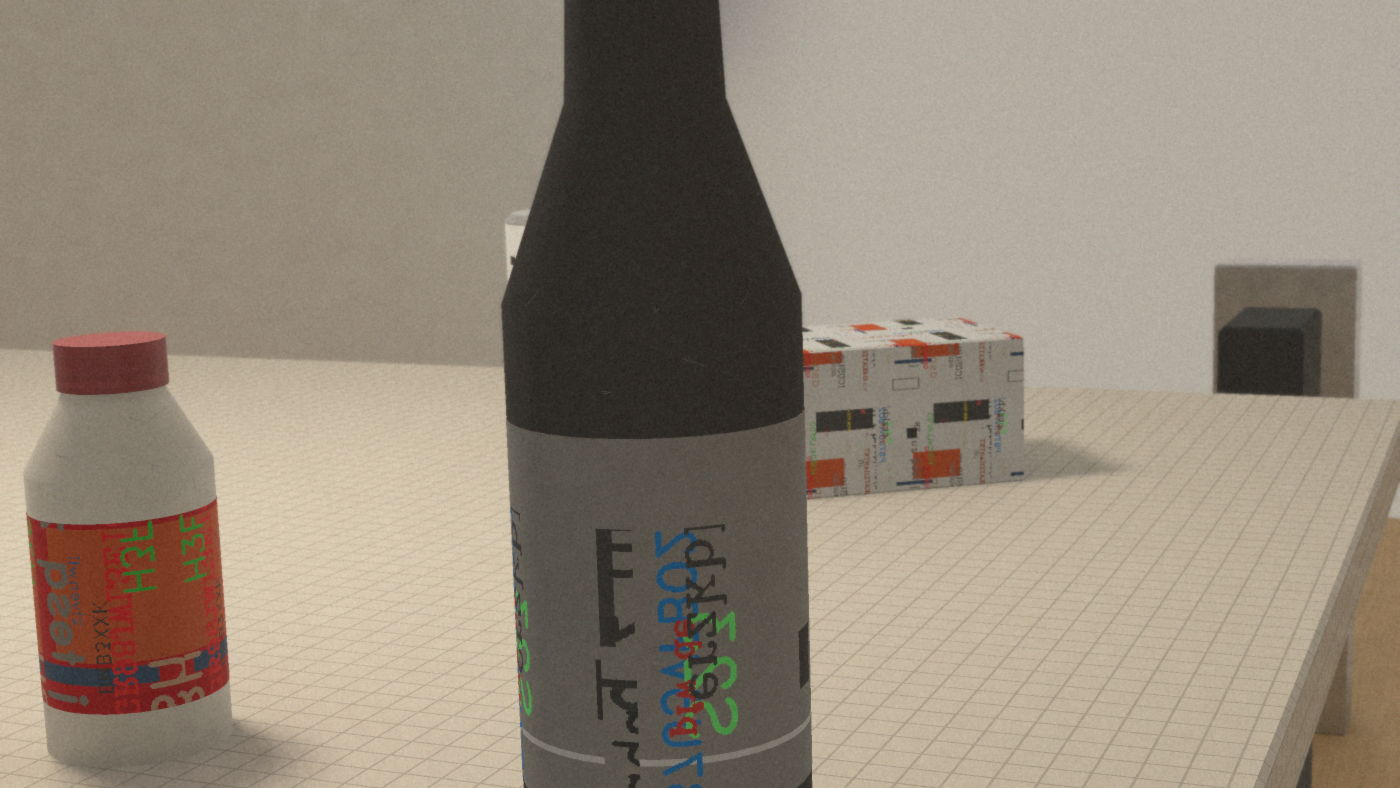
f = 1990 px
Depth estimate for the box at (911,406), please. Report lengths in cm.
Somewhere near 84.5 centimeters.
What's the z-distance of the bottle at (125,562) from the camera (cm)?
Looks like 53.1 centimeters.
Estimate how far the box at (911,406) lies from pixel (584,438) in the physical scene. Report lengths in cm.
I get 48.4 centimeters.
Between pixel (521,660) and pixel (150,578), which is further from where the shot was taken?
That's pixel (150,578).
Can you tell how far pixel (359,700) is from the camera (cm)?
About 59.1 centimeters from the camera.
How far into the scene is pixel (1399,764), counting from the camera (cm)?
Looks like 313.1 centimeters.
